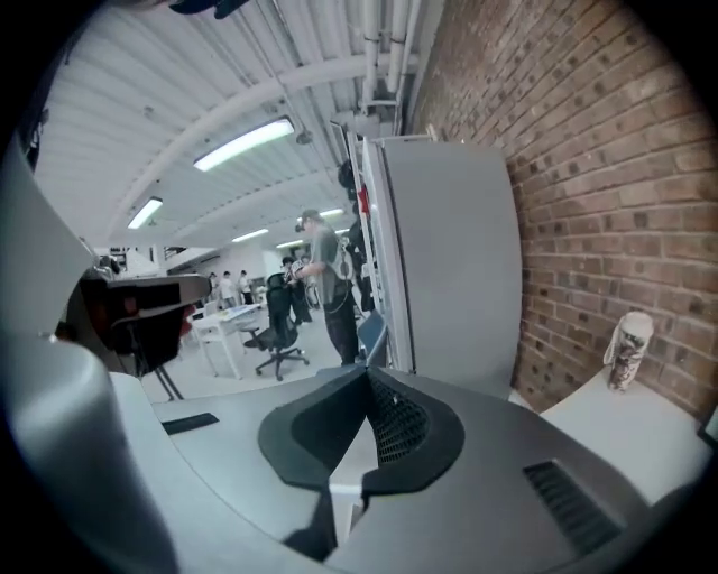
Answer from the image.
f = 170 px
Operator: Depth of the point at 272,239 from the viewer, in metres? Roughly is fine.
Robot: 3.54 m
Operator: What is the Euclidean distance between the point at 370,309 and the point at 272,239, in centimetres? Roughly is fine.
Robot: 347 cm
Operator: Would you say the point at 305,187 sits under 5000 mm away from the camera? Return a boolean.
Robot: true
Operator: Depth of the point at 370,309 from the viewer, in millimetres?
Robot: 1096 mm
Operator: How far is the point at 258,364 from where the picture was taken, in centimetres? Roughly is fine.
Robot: 197 cm
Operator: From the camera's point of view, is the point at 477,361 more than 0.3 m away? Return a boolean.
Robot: true
